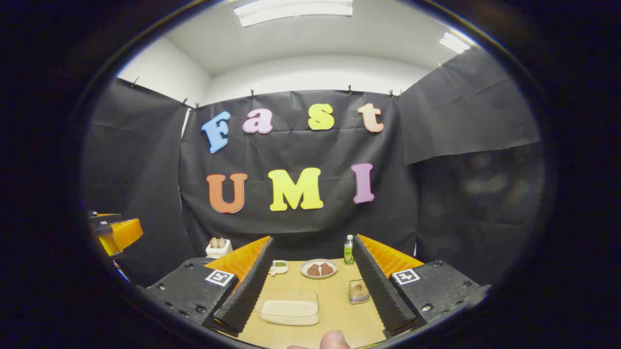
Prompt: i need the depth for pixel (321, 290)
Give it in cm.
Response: Pixel (321, 290) sits about 51.4 cm away.

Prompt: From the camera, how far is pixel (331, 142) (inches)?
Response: About 44.0 in.

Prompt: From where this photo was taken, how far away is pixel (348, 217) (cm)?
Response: Somewhere near 102.2 cm.

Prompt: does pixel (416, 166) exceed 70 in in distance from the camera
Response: No.

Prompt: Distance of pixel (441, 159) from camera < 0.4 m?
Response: No.

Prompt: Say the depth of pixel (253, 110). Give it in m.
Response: Approximately 1.033 m.

